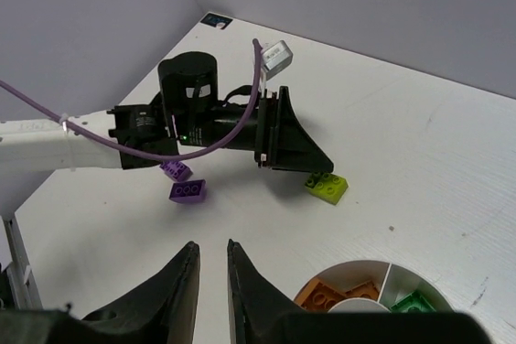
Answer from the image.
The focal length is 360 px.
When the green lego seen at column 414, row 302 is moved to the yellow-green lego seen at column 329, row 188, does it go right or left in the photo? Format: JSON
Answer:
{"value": "left"}
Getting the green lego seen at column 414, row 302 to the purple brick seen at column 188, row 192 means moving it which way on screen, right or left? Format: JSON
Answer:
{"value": "left"}
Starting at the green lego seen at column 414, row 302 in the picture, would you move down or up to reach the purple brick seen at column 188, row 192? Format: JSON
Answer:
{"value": "up"}
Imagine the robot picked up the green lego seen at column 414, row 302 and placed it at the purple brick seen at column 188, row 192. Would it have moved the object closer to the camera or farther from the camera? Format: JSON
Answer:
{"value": "farther"}
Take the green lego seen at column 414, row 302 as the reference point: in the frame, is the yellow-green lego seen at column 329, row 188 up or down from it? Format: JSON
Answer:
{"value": "up"}
